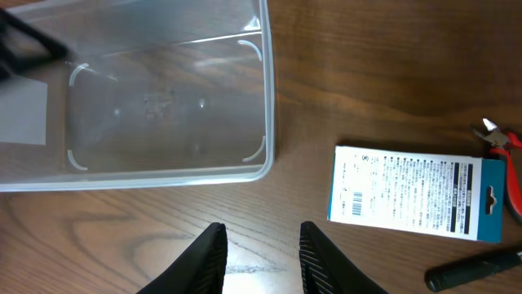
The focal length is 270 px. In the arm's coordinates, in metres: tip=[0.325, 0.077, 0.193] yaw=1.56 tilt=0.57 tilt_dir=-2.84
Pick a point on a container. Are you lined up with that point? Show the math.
Container: pixel (145, 114)
Going straight down, the gripper lands at: (294, 198)
Offset right in the picture ≈ -0.190 m
Offset up in the picture ≈ 0.101 m
Picture right, in the arm's axes = (cos(yaw), sin(yaw)) = (cos(1.56), sin(1.56)) = (0.011, 1.000)
Picture up, in the arm's axes = (-sin(yaw), cos(yaw)) = (-1.000, 0.011)
Move = offset right × picture right + offset up × picture up = -0.190 × (0.011, 1.000) + 0.101 × (-1.000, 0.011) = (-0.103, -0.189) m
Target = tip + move = (0.325, 0.077) + (-0.103, -0.189) = (0.222, -0.112) m
Length of the move = √((-0.103)² + (-0.189)²) = 0.215 m
Lined up (within 0.02 m)? 0.215 ≥ 0.02, so no
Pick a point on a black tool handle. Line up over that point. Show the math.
Black tool handle: pixel (462, 272)
Going straight down, the gripper lands at: (294, 198)
Offset right in the picture ≈ 0.159 m
Offset up in the picture ≈ -0.064 m
Picture right, in the arm's axes = (cos(yaw), sin(yaw)) = (cos(1.56), sin(1.56)) = (0.011, 1.000)
Picture up, in the arm's axes = (-sin(yaw), cos(yaw)) = (-1.000, 0.011)
Move = offset right × picture right + offset up × picture up = 0.159 × (0.011, 1.000) + (-0.064) × (-1.000, 0.011) = (0.066, 0.158) m
Target = tip + move = (0.325, 0.077) + (0.066, 0.158) = (0.391, 0.235) m
Length of the move = √(0.066² + 0.158²) = 0.171 m
Lined up already (within 0.02 m)? 0.171 ≥ 0.02, so no
